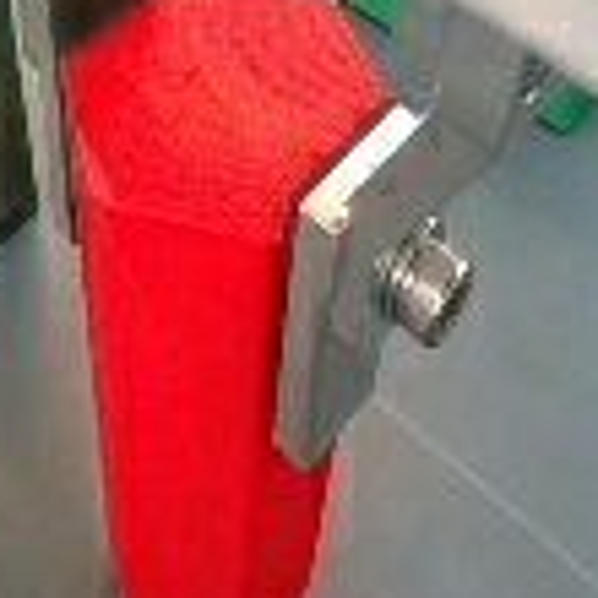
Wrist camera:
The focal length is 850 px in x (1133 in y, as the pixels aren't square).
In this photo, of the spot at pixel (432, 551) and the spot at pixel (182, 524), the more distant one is the spot at pixel (432, 551).
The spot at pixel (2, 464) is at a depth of 21.8 centimetres.
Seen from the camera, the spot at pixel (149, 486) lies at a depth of 15.3 centimetres.
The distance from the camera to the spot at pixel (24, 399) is 23.0 centimetres.
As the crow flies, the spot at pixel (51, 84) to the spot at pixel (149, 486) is 5.6 centimetres.
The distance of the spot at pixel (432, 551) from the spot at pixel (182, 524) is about 8.2 centimetres.
